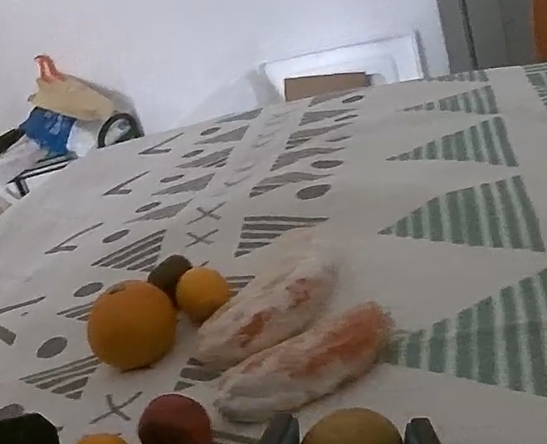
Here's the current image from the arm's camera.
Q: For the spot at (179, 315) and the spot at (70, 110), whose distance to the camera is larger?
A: spot at (70, 110)
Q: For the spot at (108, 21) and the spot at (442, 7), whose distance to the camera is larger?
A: spot at (108, 21)
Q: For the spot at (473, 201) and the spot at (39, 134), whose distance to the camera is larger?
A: spot at (39, 134)
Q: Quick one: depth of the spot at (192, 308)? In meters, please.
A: 0.26
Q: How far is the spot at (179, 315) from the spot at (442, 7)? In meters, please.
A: 1.51
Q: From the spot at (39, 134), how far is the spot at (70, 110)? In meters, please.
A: 0.13
